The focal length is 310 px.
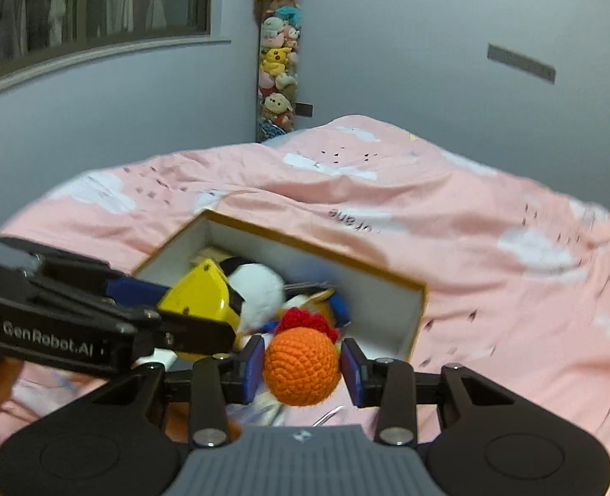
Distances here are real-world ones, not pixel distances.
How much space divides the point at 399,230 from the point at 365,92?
1.57 metres

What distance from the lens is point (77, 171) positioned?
3.698ft

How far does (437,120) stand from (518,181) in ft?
3.15

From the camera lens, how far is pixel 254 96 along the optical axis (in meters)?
1.97

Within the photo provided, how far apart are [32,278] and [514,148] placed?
1995 mm

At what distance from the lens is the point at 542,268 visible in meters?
0.48

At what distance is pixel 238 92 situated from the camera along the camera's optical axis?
1828mm

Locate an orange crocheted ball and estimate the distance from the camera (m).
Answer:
(302, 368), 0.118 m

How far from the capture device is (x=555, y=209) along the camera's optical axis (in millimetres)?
710

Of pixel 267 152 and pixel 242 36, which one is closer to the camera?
pixel 267 152

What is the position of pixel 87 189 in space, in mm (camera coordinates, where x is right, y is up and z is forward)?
(-379, 109, 459)

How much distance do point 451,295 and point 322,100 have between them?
6.110 feet

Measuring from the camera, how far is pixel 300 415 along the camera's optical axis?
0.26 metres

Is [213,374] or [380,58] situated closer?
[213,374]

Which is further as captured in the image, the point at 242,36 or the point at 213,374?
the point at 242,36

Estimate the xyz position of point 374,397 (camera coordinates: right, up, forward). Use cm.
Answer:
(2.2, -4.6, 9.0)

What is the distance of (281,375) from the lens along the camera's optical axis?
119mm

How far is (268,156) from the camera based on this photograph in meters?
0.69
